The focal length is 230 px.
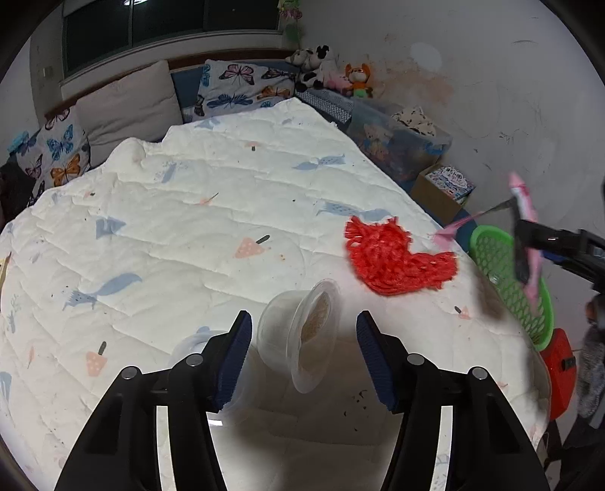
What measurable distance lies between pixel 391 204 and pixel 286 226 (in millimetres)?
142

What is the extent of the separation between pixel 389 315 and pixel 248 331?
0.124 metres

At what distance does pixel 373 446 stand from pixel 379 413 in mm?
26

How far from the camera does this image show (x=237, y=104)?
1.064 meters

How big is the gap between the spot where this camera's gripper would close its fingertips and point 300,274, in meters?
0.069

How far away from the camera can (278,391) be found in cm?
13.7

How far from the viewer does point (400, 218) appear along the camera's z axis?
0.851 ft

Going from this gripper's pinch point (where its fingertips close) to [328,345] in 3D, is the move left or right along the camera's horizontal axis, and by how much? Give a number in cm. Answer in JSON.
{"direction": "right", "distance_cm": 1.9}

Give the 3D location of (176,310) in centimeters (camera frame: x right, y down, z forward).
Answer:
(-9.8, 4.2, 16.1)

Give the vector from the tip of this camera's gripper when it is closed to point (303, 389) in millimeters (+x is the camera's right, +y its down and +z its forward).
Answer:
(2, 50, 1)

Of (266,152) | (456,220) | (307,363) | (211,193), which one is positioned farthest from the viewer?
(456,220)

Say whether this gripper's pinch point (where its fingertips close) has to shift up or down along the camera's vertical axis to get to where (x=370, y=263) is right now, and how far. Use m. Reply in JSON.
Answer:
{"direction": "up", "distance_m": 0.030}

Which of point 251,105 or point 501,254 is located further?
point 251,105

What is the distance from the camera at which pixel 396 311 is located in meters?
0.185

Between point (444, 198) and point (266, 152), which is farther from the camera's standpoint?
point (444, 198)

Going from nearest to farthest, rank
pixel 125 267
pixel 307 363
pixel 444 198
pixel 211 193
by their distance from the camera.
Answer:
1. pixel 307 363
2. pixel 125 267
3. pixel 211 193
4. pixel 444 198

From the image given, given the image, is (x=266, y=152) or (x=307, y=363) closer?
(x=307, y=363)

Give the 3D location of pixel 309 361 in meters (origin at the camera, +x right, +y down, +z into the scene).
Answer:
(0.005, 0.070, 0.145)

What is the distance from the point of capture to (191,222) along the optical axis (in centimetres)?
21.9

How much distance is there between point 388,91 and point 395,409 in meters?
1.380

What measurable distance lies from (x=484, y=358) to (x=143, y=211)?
399 millimetres

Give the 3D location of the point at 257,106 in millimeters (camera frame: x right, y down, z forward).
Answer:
(-246, -848, 1097)

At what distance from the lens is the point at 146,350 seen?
5.40 inches

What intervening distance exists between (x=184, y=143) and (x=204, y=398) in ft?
1.232

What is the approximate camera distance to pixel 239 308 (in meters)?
0.171

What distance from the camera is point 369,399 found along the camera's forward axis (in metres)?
0.138

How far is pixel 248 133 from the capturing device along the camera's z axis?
0.341 metres
